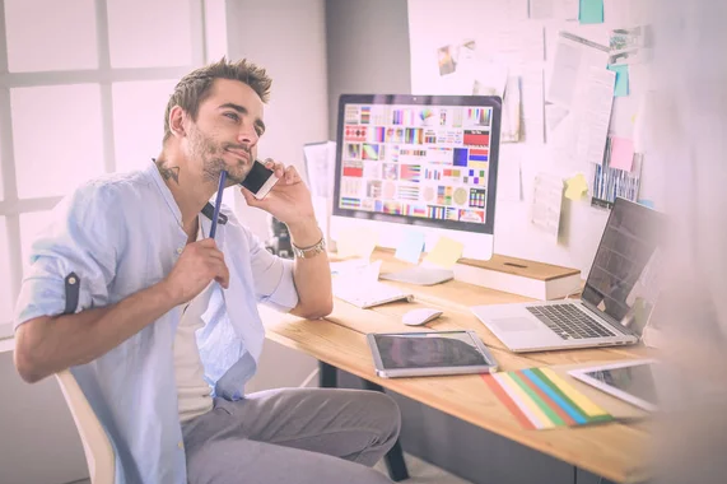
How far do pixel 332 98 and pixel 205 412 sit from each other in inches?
62.9

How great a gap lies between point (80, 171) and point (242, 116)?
41.5 inches

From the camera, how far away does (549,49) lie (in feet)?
7.52

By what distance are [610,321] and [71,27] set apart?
6.14 ft

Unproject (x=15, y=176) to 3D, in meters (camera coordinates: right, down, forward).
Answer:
(-1.06, -0.20, 2.56)

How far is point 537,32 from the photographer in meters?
2.31

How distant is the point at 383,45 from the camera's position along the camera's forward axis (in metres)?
2.84

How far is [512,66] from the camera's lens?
240 centimetres

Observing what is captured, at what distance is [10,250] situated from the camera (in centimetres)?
257

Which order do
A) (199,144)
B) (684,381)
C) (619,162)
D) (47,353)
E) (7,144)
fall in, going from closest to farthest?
1. (684,381)
2. (47,353)
3. (199,144)
4. (619,162)
5. (7,144)

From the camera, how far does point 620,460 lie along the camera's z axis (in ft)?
4.09

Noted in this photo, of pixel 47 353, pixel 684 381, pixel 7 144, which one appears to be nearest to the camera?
pixel 684 381

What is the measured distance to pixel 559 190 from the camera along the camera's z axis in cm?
231

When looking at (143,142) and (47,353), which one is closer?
(47,353)

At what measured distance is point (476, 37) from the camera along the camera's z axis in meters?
2.49

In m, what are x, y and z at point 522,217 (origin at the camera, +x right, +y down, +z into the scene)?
(0.46, -0.07, 2.44)

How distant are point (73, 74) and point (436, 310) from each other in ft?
4.69

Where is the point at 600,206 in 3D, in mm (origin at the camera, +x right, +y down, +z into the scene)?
(627, -93, 2209)

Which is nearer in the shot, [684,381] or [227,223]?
[684,381]

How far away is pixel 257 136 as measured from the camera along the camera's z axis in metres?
1.90

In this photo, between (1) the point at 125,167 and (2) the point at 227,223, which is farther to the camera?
(1) the point at 125,167

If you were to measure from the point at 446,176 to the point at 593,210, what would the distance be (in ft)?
1.33

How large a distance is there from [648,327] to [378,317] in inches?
24.7
